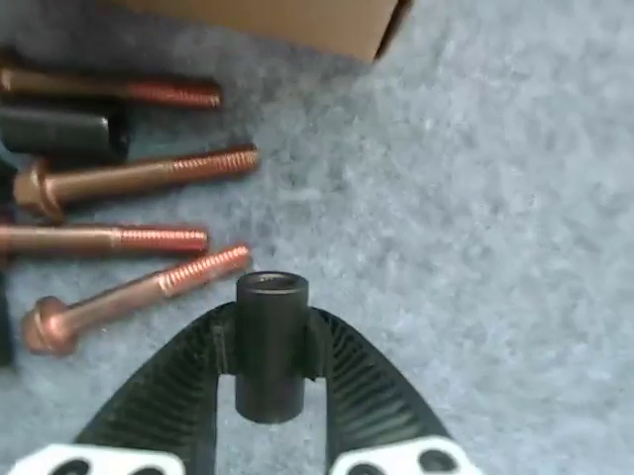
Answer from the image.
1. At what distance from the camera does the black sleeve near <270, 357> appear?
Roughly 11.2 cm.
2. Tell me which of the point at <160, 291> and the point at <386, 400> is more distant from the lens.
The point at <160, 291>.
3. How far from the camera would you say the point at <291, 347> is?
Roughly 11.3 cm.
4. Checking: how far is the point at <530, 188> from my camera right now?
Roughly 15.4 cm.
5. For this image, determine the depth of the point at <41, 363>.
Roughly 15.8 cm.
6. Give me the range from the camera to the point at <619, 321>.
Roughly 15.7 cm.
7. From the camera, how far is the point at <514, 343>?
Roughly 15.7 cm.
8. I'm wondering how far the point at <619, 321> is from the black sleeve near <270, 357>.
Roughly 12.5 cm.
